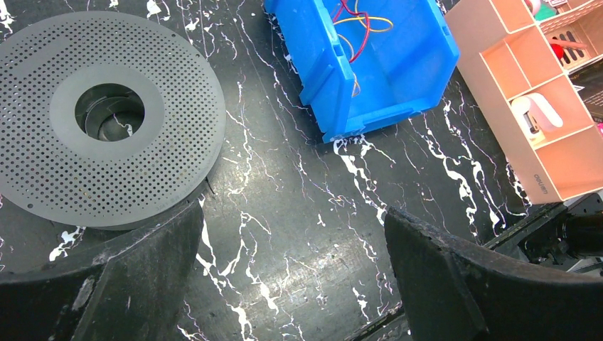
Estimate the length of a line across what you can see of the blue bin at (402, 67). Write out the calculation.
Actual size ≈ 17.4 cm
Opposite edges: (298, 73), (443, 18)
Apparent size = sqrt((443 - 298)^2 + (73 - 18)^2) = 155 px
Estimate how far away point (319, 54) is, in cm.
31.2
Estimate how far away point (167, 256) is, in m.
0.11
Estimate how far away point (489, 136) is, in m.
0.48
